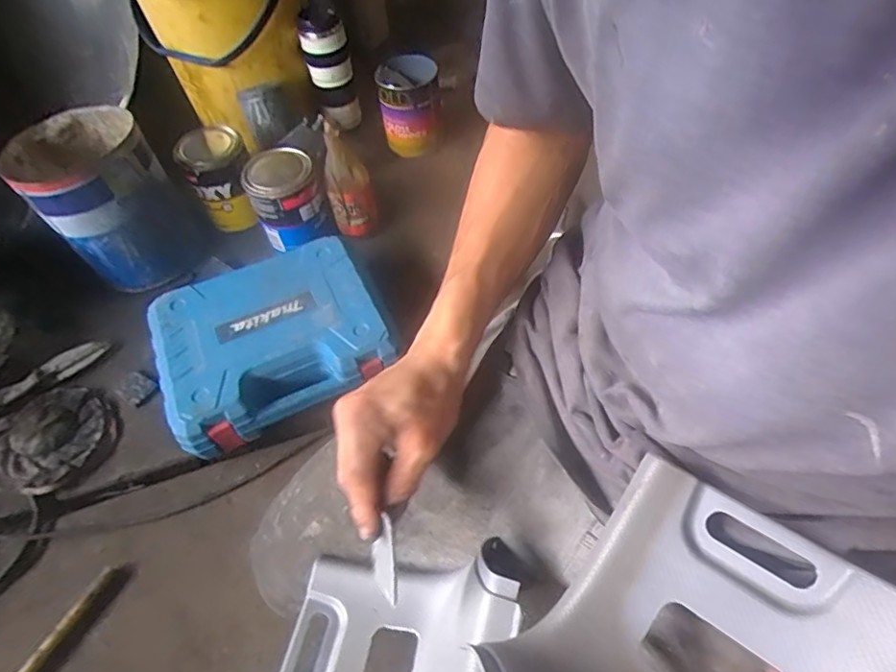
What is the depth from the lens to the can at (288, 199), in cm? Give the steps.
Edge pixels: (268, 149), (306, 243)
Actual size parallel to the image plane ≈ 15.5 cm
Size in pixels = √((306 − 268)² + (243 − 149)²) = 101 px
Focal length ≈ 550 px
Depth = focal length × actual size ÷ size in pixels = 550 × 15.5 ÷ 101 = 84.4 cm
